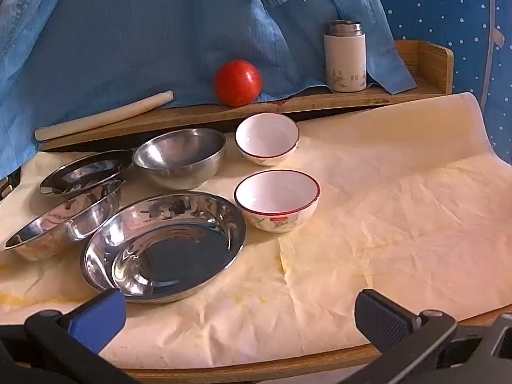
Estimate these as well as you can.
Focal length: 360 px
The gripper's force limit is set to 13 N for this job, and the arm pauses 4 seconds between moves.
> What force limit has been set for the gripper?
The gripper's force limit is set to 13 N.
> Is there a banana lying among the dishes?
No, there isn't.
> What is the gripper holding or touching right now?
Nothing.
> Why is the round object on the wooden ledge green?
The round object on the ledge is actually red, not green.
> Can you tell whether the tomato seen at (237, 88) is broader than 1in?
yes
